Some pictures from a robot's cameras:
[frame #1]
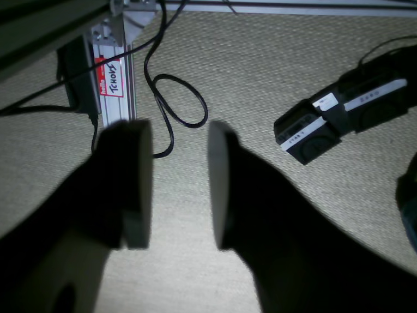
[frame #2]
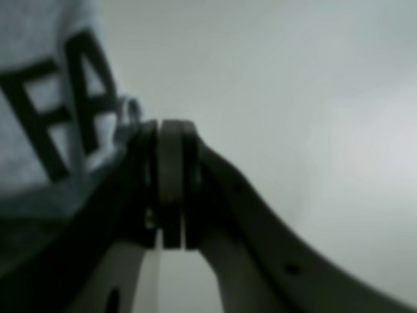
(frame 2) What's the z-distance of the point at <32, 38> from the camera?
Maybe 0.118 m.
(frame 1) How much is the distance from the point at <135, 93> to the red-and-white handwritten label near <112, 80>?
Approximately 0.097 m.
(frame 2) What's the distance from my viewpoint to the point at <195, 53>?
Its depth is about 0.133 m.
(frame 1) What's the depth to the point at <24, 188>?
It's about 0.858 m away.
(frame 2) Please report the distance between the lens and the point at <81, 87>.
I'd estimate 0.121 m.
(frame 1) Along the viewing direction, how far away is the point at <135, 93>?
It's about 0.685 m away.
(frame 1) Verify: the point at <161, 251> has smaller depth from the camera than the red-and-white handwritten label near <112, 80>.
no
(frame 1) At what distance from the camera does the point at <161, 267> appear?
1.061 m.
